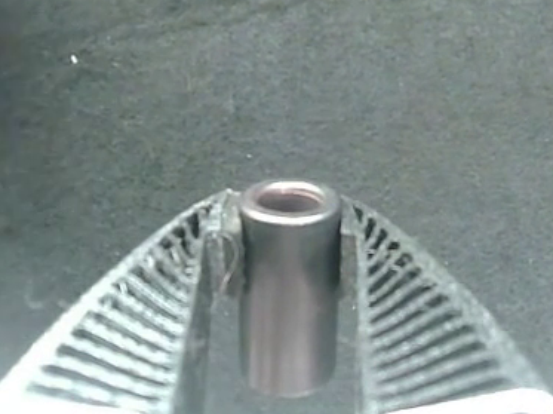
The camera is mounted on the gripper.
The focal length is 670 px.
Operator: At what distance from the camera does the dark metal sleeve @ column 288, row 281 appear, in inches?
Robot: 4.8 inches
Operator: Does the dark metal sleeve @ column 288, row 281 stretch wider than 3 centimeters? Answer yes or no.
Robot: No
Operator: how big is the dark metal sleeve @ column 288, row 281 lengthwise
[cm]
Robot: 4.1 centimeters
